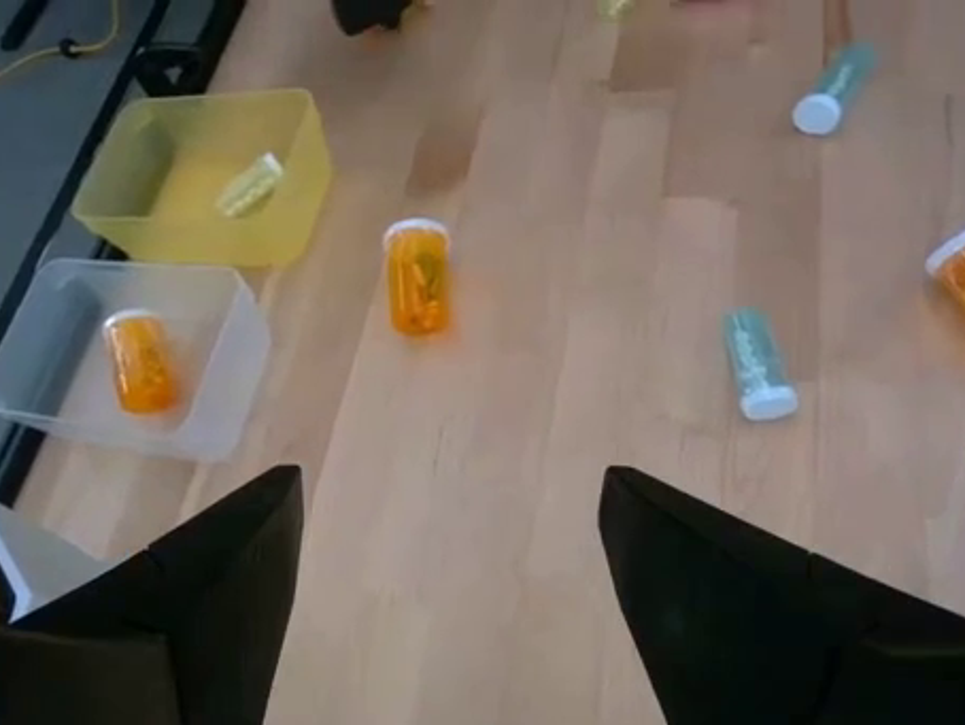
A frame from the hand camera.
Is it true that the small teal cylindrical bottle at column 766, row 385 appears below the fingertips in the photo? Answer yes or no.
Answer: No.
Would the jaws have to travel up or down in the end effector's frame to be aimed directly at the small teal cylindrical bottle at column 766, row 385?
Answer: Move down.
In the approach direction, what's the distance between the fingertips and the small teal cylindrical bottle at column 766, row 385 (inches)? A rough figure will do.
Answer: 10in or so.
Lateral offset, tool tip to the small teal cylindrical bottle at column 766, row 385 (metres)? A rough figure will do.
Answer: Roughly 0.20m right.
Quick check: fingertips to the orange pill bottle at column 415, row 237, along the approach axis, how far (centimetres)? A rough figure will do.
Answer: The orange pill bottle at column 415, row 237 is 38cm ahead.
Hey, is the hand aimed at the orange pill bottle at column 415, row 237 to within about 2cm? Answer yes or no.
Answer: Yes
